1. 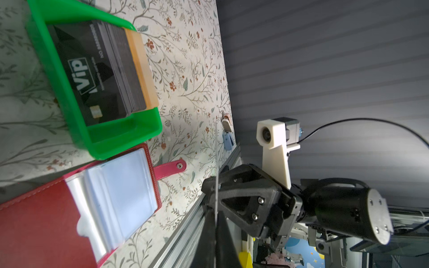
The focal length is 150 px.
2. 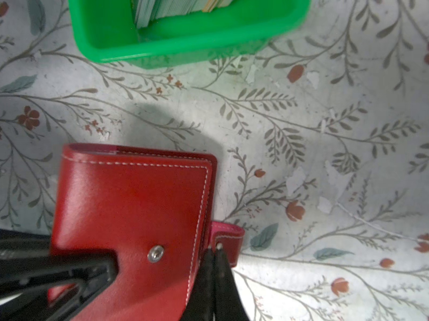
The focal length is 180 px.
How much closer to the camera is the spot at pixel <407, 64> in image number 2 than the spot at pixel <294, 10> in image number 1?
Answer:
433 mm
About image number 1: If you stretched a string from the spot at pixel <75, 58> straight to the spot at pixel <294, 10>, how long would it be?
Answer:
Approx. 667 mm
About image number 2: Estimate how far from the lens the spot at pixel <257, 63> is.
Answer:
Approx. 108 mm
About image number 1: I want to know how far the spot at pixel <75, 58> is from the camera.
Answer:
Approx. 140 mm
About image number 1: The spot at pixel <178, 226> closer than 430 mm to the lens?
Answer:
Yes
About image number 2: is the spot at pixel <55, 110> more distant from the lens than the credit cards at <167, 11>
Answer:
Yes
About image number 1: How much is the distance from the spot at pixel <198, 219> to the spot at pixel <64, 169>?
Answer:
Approx. 284 mm
